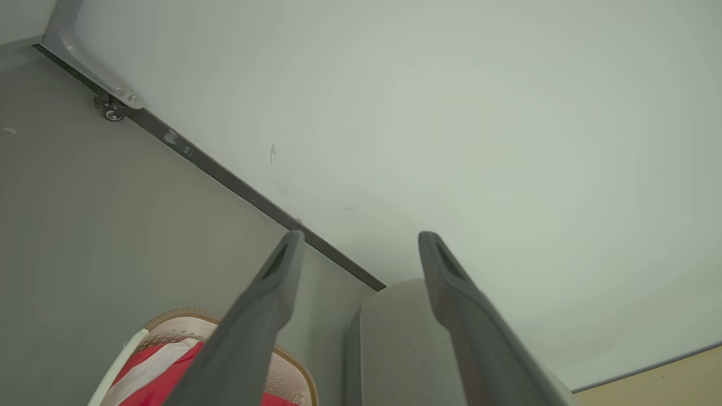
Question: what depth is pixel (455,216) at
Answer: ~0.918 meters.

Question: What depth does the camera see pixel (399,259) at?
Answer: ~1.032 meters.

Question: I'd like the distance from the camera to pixel (97,179).
Answer: ~0.570 meters.

Question: Of the two, pixel (415,186) and pixel (484,27), which one is farther back?
Answer: Pixel (415,186).

Question: What's the distance to pixel (56,363) from the camera position?
Answer: ~0.374 meters.

Question: What's the depth to pixel (255,231)?
Answer: ~0.833 meters.

Question: Let me check the distance from pixel (255,231) to pixel (399,259).
Answer: ~0.500 meters.

